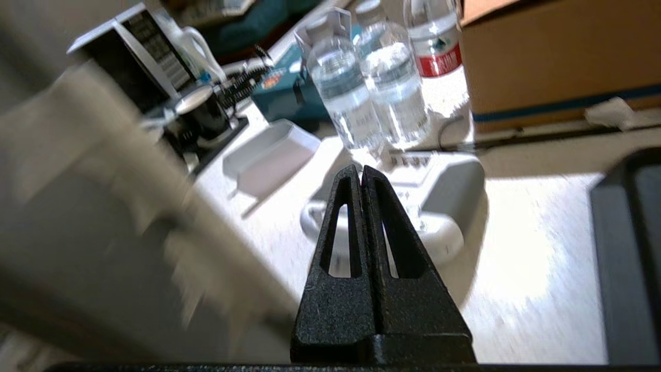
viewer distance to point [187, 158]:
0.701 m
point [396, 139] vs point [303, 262] farther:
point [396, 139]
direct distance point [303, 262]–point [396, 139]:
0.215 m
